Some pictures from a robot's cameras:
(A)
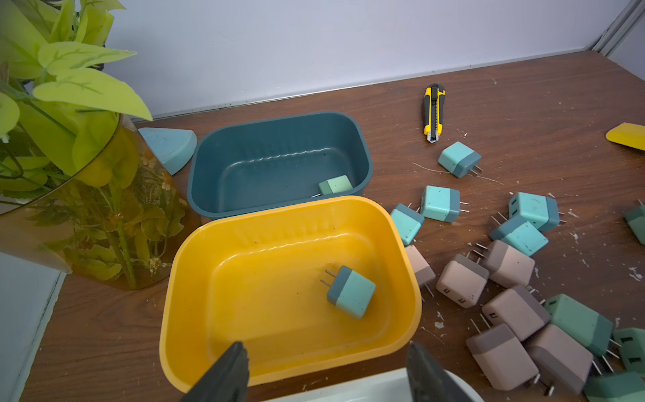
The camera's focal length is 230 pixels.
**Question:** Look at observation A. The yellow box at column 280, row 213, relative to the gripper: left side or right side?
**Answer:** left

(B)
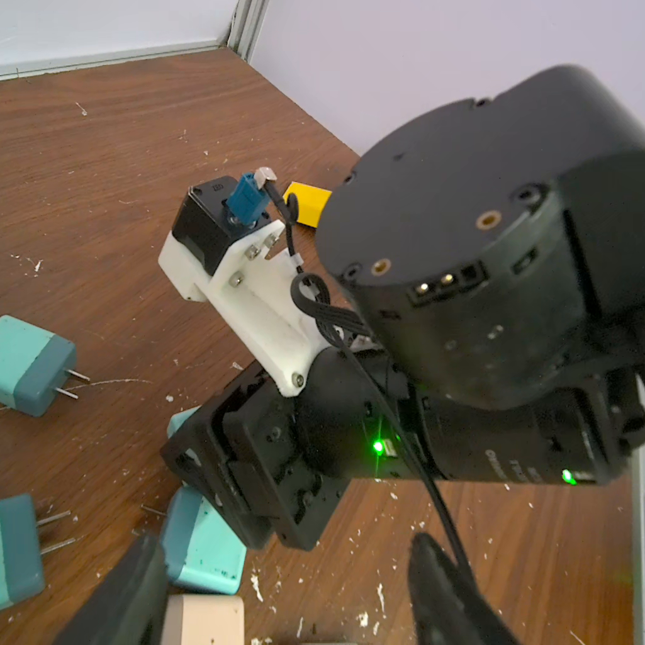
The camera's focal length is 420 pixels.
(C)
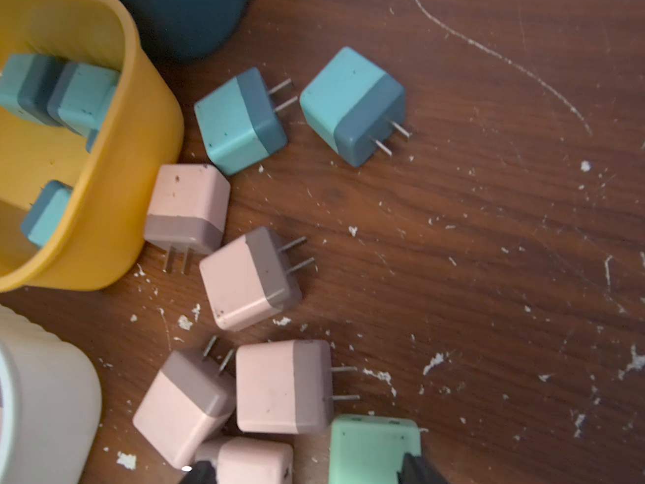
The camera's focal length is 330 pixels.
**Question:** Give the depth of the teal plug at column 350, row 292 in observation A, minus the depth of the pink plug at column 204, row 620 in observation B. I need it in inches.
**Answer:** 2.0 inches

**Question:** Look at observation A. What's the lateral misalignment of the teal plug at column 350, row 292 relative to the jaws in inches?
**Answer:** 1.2 inches right

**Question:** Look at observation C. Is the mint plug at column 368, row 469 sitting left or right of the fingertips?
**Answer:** right

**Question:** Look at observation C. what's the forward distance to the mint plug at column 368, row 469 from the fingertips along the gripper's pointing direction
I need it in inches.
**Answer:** about 1.6 inches

